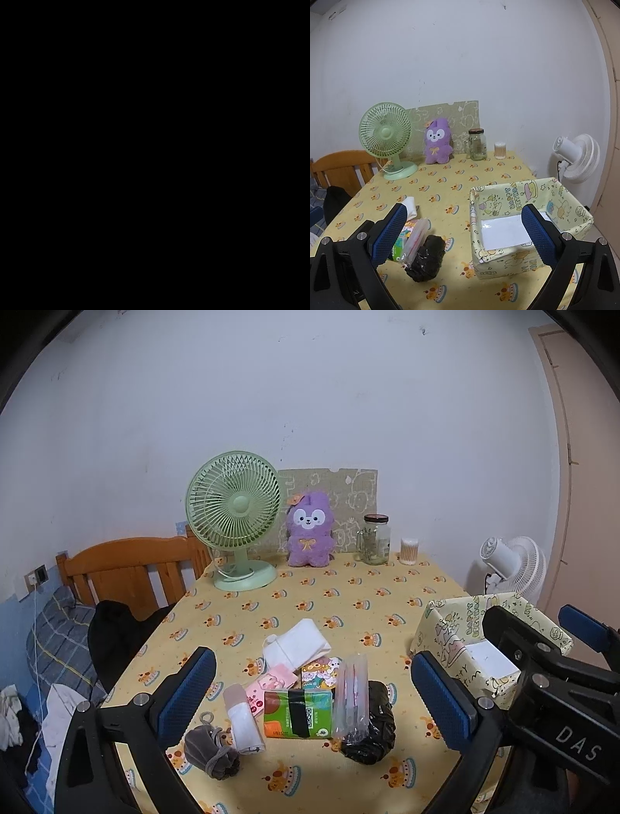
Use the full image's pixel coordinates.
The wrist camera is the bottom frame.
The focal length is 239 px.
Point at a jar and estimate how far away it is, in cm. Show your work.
Location: (373, 539)
Edge pixels: (358, 538), (390, 540)
Size in the image = √((390 − 358)² + (540 − 538)²) = 32 px
Real size ≈ 9.4 cm
Depth = focal length × real size ÷ size in the image = 239 × 9.4 ÷ 32 = 70.2 cm
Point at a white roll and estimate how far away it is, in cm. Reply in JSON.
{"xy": [244, 721], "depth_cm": 22.6}
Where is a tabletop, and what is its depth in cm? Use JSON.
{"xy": [310, 604], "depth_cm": 49.5}
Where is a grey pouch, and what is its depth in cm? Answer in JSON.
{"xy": [211, 752], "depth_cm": 16.5}
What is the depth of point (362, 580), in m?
0.589
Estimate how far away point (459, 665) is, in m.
0.199
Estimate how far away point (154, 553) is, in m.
0.724
